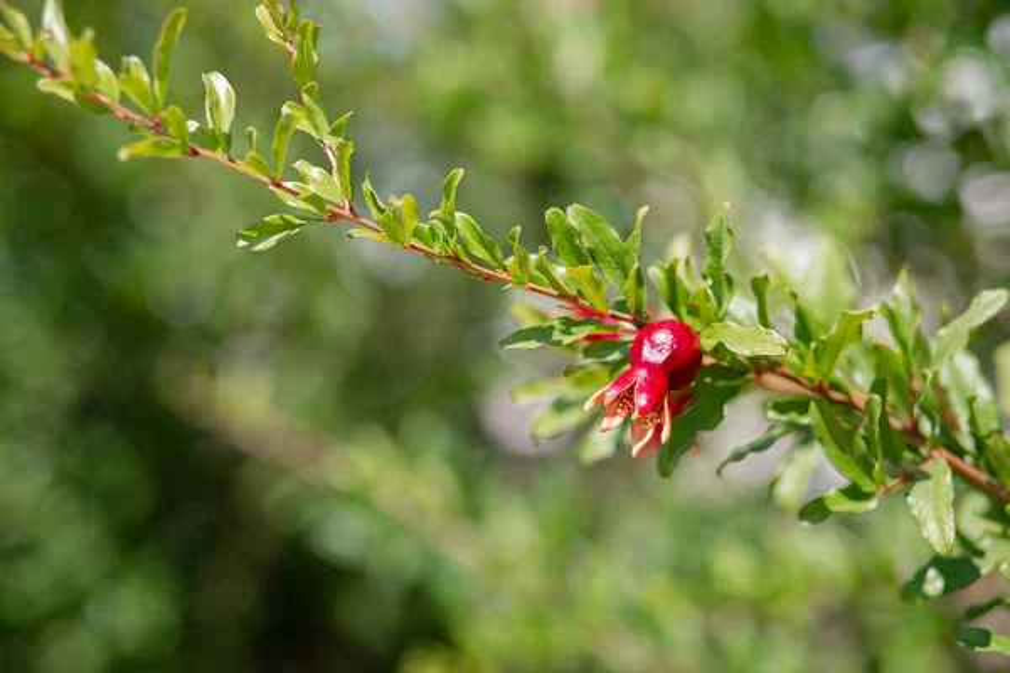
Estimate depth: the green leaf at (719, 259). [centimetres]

37

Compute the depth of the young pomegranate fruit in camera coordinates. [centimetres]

35

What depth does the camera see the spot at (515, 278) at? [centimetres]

35

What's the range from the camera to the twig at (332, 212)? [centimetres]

36

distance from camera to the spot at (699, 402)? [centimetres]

38

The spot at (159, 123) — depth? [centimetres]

36

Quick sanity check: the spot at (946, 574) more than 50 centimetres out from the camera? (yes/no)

no

